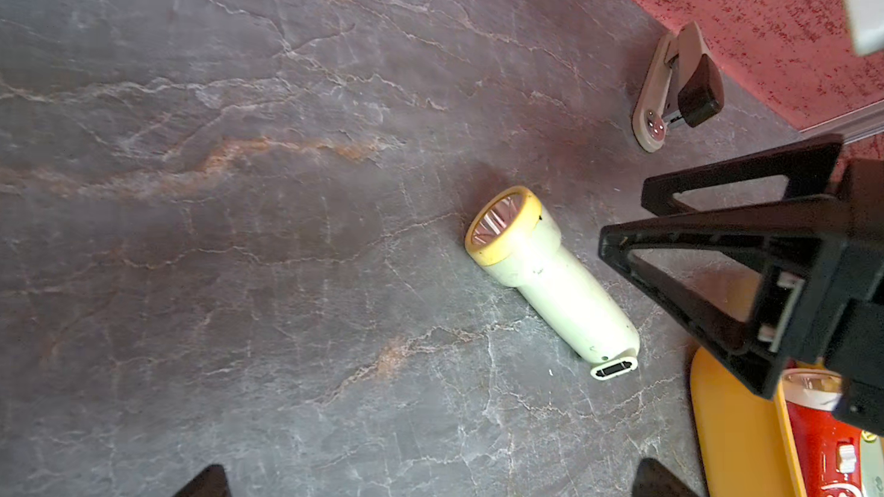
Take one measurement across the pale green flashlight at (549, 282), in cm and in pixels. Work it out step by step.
Actual size ≈ 12.3 cm
Edges: (486, 205), (624, 372)
Size in the image = √((624 - 486)² + (372 - 205)²) = 217 px
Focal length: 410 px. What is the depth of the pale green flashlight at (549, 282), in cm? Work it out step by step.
Depth = focal length · actual size / size in the image = 410 · 12.3 / 217 = 23.2 cm
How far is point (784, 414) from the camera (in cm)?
25.4
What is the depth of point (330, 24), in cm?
21.8
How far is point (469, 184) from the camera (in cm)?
24.5
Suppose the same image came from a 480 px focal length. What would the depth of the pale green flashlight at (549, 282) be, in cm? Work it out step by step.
Depth = focal length · actual size / size in the image = 480 · 12.3 / 217 = 27.2 cm
